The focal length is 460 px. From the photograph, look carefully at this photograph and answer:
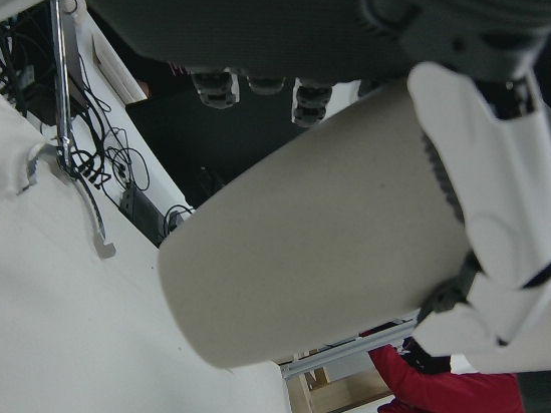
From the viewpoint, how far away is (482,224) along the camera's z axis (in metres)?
0.090

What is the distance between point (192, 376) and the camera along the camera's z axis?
28.81 inches

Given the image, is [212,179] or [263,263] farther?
[212,179]

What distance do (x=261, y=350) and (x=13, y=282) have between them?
0.360 m

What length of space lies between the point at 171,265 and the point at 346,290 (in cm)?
5.7

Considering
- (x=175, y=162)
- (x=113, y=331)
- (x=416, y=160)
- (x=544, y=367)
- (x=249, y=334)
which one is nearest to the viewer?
(x=416, y=160)

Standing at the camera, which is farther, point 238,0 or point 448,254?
point 448,254

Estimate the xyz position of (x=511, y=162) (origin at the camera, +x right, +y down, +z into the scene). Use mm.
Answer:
(40, -7, 79)

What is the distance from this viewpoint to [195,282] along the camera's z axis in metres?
0.146

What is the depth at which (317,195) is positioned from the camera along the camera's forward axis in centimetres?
12.6

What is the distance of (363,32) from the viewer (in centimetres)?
8.1

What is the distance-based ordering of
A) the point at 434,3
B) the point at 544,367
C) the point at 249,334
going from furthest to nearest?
the point at 544,367
the point at 249,334
the point at 434,3

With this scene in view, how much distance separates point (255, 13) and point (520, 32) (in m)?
0.041

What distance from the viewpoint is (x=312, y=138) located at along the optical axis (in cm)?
13.2

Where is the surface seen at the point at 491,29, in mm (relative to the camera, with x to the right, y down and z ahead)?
(31, -25, 66)

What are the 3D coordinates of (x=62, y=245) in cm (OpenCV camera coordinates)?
(-23.9, 4.3, 51.8)

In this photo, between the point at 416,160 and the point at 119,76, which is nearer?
the point at 416,160

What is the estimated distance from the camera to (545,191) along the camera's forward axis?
0.083 metres

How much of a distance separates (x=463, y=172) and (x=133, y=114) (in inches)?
31.60

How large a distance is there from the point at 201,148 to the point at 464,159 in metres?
0.843

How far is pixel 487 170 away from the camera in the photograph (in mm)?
82

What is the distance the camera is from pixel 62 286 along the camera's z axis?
0.491 m

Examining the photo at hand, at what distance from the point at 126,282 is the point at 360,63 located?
60.1cm
